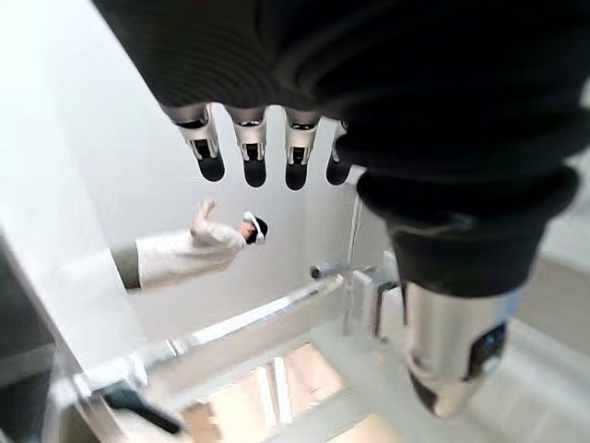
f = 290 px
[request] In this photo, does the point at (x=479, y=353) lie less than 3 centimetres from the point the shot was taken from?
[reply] No
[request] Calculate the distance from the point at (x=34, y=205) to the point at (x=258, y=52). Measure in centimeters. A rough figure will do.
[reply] Approximately 57 centimetres
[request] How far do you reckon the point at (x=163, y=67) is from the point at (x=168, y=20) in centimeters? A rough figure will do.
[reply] Approximately 2 centimetres
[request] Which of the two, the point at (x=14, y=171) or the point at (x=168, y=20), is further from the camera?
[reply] The point at (x=14, y=171)
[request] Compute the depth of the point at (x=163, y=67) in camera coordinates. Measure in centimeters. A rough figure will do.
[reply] Approximately 8 centimetres
